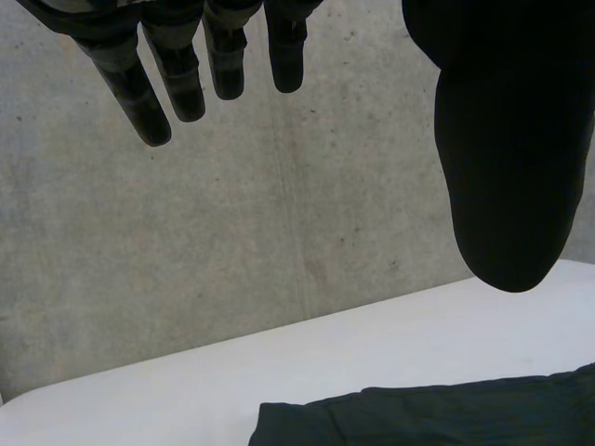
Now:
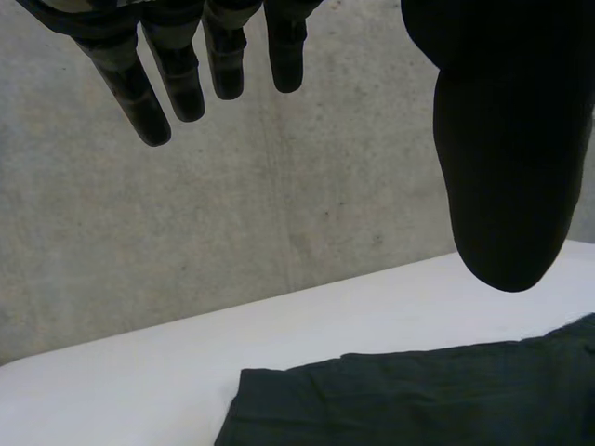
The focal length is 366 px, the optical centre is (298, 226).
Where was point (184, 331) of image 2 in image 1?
[200, 360]
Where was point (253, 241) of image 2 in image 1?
[269, 267]
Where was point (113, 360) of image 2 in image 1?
[130, 390]
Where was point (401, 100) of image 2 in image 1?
[414, 126]
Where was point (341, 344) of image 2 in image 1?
[360, 376]
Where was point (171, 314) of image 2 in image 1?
[187, 342]
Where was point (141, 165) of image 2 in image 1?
[160, 194]
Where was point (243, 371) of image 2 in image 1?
[261, 405]
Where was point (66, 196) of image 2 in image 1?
[87, 225]
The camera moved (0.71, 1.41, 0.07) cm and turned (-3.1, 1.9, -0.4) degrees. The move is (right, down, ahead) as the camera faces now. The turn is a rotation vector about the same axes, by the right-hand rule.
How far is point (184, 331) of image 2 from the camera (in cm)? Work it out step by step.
In image 1: (200, 360)
Lens distortion: small
With the camera's turn undone = (200, 360) rotated by (3.1, -1.9, 0.4) degrees = (188, 338)
Shift in y = 338 - 331 = 7 px, too small to triangulate
Depth by eye ~ 66.1 cm
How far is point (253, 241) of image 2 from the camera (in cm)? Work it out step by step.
In image 1: (269, 267)
Lens distortion: small
With the camera's turn undone = (269, 267) rotated by (3.1, -1.9, 0.4) degrees = (257, 247)
Shift in y = 247 - 241 = 6 px, too small to triangulate
Depth by eye ~ 74.8 cm
